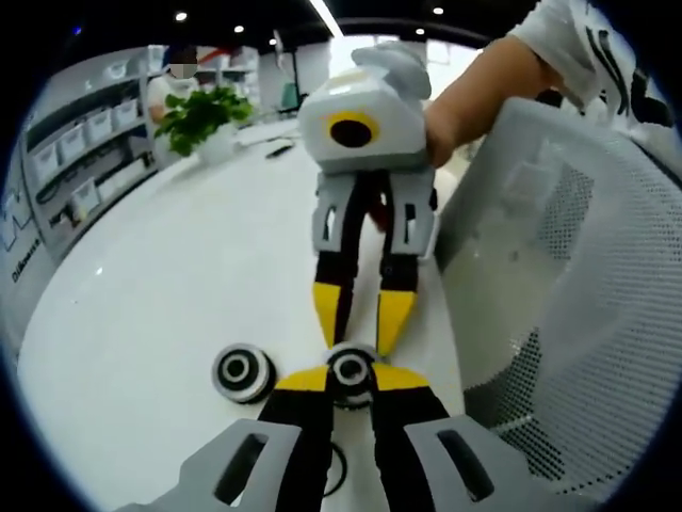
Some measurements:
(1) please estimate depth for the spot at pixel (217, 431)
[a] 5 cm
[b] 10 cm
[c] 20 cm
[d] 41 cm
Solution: b
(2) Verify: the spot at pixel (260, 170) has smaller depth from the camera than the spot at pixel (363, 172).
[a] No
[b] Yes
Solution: a
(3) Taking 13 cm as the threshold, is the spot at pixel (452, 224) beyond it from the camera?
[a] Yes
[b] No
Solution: a
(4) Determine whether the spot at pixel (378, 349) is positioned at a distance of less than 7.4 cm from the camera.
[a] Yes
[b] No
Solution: b
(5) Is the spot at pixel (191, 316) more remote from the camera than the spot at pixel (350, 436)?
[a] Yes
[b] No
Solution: a
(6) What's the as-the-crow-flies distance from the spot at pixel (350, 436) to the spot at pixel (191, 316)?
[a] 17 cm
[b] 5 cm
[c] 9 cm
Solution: a
